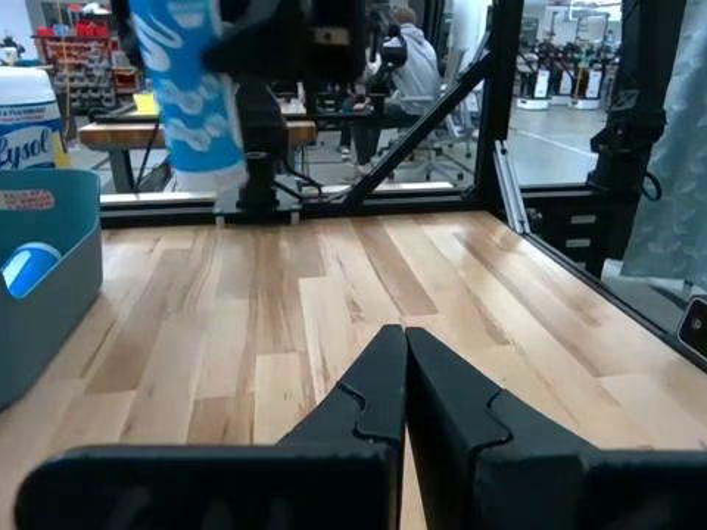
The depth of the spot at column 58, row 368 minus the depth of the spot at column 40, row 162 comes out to -145 mm.
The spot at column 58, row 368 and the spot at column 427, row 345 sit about 395 mm from each other.
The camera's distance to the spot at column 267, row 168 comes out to 688 mm.
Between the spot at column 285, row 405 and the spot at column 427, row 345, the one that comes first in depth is the spot at column 427, row 345.
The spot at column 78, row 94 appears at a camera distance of 4887 mm.
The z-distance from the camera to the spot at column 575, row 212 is 776 mm.
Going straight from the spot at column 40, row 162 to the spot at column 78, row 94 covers 5234 mm.
